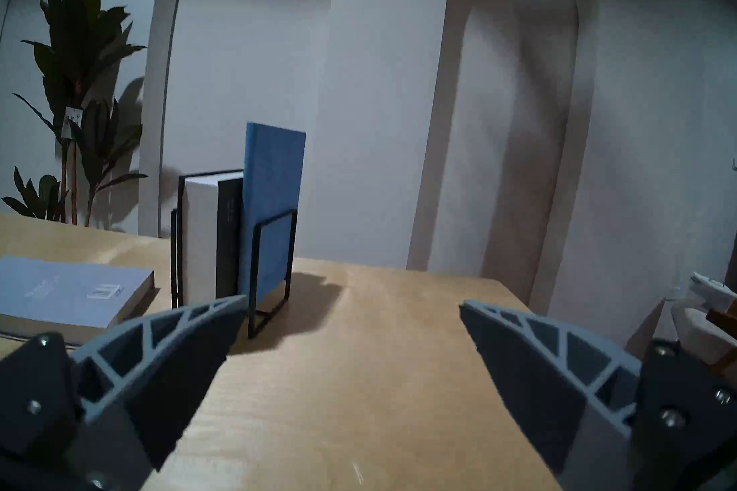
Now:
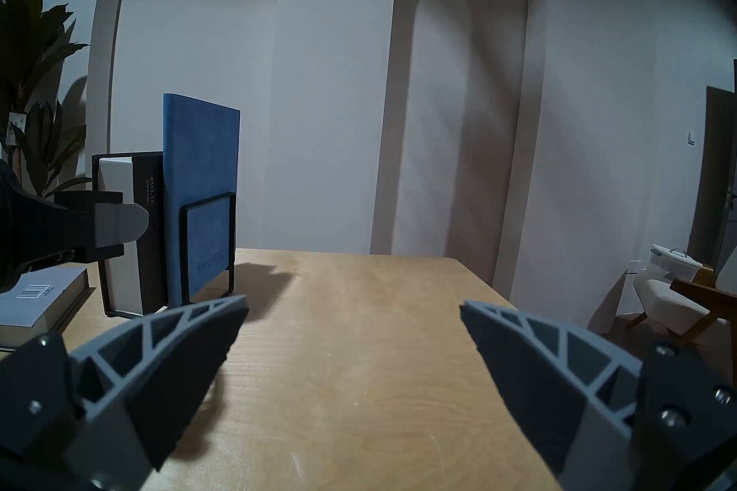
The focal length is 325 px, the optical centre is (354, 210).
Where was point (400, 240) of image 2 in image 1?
[438, 252]
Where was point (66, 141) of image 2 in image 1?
[122, 138]
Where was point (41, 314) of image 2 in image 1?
[114, 315]
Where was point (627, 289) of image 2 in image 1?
[664, 316]
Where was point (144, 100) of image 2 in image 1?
[197, 105]
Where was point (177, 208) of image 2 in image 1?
[252, 226]
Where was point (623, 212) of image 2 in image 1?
[666, 237]
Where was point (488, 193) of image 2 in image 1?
[531, 210]
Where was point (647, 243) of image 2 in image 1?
[687, 270]
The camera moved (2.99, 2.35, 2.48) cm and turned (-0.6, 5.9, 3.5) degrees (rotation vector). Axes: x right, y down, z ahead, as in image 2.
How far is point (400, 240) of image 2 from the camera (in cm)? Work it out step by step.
Match in image 1: (438, 252)
Lens distortion: small
With the camera's turn undone = (438, 252) rotated by (0.6, -5.9, -3.5) degrees = (405, 244)
Parallax in x = 405 - 400 = 5 px, too small to triangulate
Depth by eye ~ 174.1 cm
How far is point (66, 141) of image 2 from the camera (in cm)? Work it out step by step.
Match in image 1: (122, 138)
Lens distortion: too large to triangulate
Depth by eye ~ 115.4 cm
